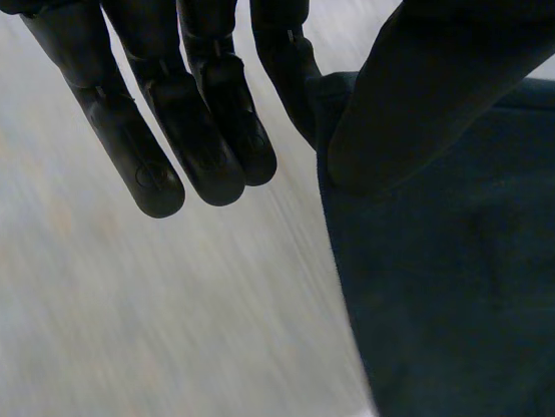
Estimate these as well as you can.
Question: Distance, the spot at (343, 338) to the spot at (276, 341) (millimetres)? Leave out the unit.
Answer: 101

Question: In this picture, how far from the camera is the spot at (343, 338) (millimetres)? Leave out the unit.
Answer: 588

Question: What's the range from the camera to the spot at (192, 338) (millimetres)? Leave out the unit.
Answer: 540

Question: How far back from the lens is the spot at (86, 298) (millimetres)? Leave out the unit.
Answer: 520

